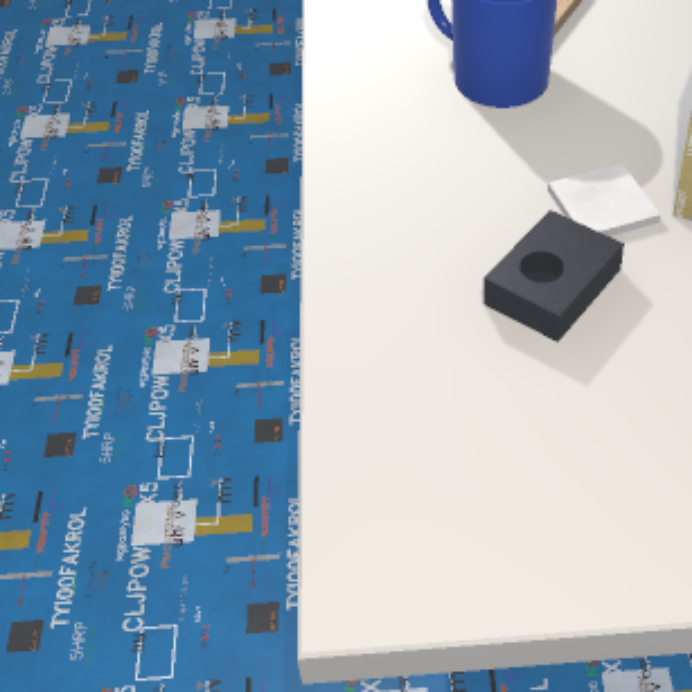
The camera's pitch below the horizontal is 49 degrees.
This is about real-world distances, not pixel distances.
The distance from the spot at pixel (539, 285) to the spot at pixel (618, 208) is 102 millimetres.
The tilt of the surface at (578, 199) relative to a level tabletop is 1 degree.
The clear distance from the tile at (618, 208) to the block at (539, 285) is 6 millimetres.
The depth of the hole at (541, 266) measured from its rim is 17 millimetres.
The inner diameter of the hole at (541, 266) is 27 millimetres.
